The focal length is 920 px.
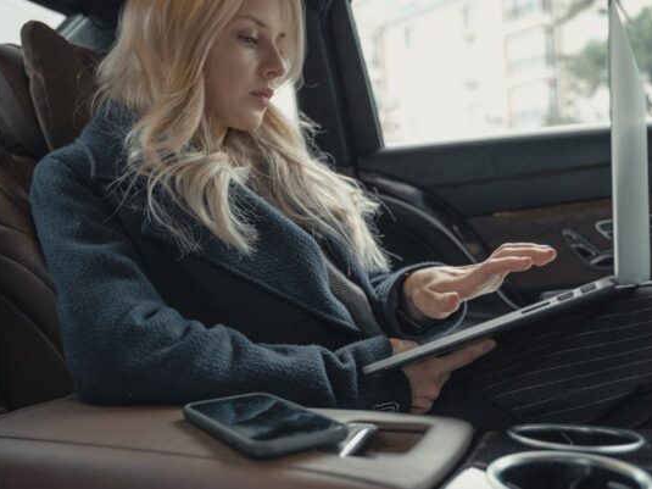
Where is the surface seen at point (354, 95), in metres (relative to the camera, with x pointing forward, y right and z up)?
(2.19, 0.07, 0.35)

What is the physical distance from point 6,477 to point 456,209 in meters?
1.35

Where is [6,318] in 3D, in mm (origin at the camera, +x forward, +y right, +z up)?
(1342, -469, -109)

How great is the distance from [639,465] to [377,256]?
2.81 feet

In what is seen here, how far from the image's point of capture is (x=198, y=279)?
1254 millimetres

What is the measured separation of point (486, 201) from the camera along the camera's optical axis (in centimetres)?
203

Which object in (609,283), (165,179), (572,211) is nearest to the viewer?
(609,283)

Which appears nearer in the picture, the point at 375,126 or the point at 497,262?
the point at 497,262

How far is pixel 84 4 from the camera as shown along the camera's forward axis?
73.4 inches

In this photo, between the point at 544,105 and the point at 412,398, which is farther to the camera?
the point at 544,105

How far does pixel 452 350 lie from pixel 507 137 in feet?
3.36

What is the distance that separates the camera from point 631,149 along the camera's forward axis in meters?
1.11

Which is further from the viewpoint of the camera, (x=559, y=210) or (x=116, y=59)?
(x=559, y=210)

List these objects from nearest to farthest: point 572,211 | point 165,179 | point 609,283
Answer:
point 609,283 → point 165,179 → point 572,211

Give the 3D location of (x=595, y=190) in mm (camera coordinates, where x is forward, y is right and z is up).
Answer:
(1969, 572, 114)

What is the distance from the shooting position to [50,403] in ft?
3.52

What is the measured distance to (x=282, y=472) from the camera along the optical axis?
0.75 m

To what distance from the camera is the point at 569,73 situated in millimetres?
2218

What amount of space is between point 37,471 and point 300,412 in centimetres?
25

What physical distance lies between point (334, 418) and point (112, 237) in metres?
0.46

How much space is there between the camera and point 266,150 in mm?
1562

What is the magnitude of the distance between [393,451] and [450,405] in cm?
38

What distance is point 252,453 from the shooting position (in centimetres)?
77
